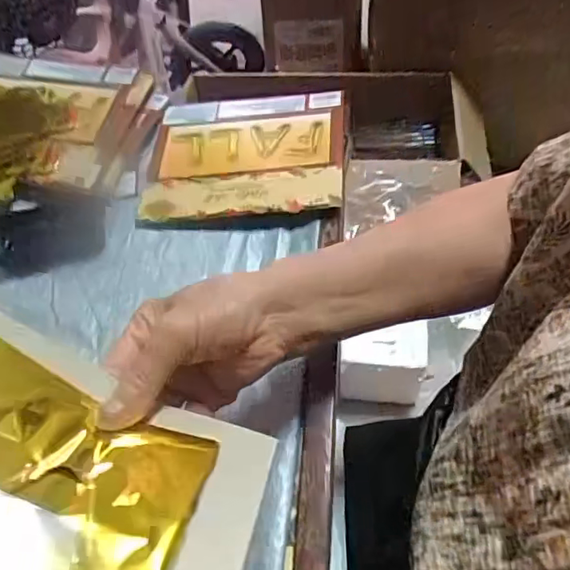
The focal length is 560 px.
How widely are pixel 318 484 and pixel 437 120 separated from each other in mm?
1236

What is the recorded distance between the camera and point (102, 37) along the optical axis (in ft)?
4.470

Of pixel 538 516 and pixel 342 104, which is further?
pixel 342 104

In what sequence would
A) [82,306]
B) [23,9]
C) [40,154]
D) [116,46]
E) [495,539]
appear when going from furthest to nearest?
[116,46], [23,9], [40,154], [82,306], [495,539]

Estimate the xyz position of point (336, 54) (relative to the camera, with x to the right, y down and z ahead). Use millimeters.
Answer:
(152, -680, 1687)

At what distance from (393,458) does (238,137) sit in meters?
0.373

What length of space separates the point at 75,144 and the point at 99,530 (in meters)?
0.423

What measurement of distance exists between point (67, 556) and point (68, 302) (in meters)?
0.294

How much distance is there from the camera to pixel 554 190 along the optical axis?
0.341m

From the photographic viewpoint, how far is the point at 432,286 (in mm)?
380

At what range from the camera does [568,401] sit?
0.826 ft

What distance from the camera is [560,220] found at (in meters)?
0.319

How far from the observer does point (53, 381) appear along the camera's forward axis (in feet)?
0.974

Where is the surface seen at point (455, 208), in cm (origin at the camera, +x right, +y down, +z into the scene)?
(12.1, -5.4, 39.9)

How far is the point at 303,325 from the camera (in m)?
0.336

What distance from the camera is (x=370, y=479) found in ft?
1.939

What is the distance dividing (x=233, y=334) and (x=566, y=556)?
19.2cm

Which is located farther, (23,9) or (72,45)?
(72,45)

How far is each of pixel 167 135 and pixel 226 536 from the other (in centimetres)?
43.0

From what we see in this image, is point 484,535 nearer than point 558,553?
No

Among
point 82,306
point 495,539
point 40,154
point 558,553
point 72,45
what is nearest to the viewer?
point 558,553

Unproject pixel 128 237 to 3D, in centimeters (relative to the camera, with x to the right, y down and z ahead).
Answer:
(-14.7, -4.4, 52.1)

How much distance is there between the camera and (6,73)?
61.2 cm
